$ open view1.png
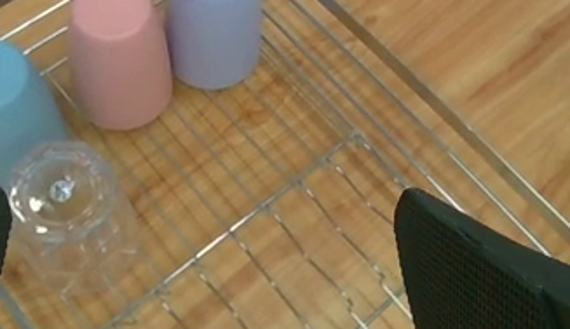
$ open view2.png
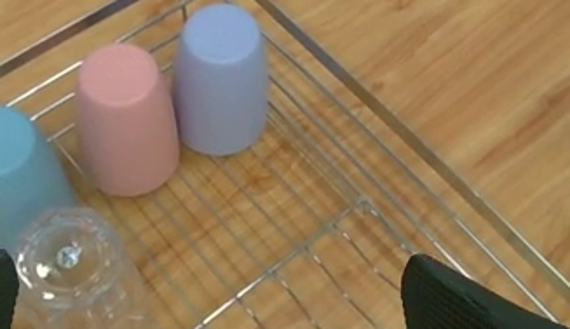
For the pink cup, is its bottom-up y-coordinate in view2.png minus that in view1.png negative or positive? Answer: Negative.
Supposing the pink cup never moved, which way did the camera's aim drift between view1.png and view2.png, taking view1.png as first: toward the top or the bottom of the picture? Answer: The top.
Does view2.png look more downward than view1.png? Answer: No.
